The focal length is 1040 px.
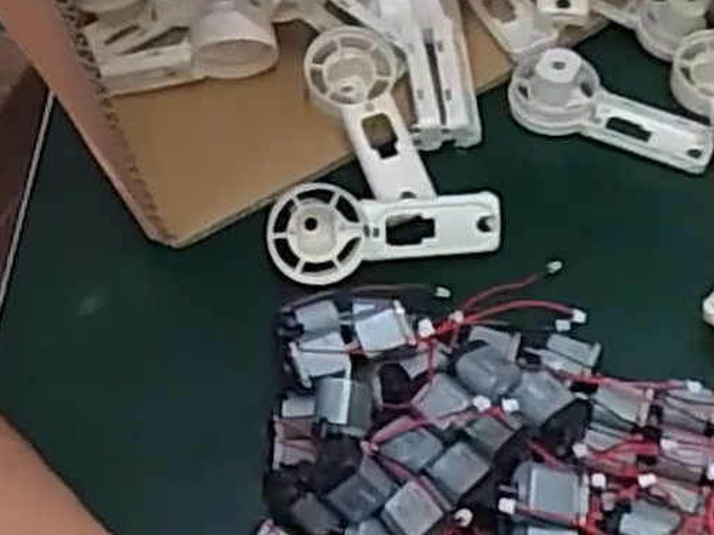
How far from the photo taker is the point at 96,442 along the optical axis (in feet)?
1.27

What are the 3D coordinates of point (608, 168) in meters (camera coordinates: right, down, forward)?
(0.113, -0.045, 0.463)

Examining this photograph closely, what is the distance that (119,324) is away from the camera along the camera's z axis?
1.378 ft

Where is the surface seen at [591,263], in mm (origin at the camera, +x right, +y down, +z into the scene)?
(97, -2, 429)

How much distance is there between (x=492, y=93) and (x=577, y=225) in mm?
80

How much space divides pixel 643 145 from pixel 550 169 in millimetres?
42

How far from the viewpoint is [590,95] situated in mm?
468

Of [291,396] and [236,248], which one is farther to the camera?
[236,248]

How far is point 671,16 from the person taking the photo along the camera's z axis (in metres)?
0.48

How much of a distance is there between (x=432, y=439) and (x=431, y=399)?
1.4cm

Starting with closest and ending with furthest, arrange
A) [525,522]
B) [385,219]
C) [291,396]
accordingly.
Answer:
[525,522], [291,396], [385,219]

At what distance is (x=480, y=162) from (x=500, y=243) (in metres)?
0.06

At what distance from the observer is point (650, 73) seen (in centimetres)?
48.7

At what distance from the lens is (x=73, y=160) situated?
468mm

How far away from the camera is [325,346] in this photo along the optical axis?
37.1 cm

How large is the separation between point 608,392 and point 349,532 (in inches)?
4.18

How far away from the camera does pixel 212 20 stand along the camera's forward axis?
0.46 m

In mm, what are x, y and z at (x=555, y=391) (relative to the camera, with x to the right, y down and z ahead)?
(68, 42, 356)

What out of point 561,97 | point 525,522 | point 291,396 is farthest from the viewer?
point 561,97

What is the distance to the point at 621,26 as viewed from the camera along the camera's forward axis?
496 mm

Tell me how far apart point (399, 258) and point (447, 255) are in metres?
0.02

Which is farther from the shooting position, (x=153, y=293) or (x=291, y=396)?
(x=153, y=293)
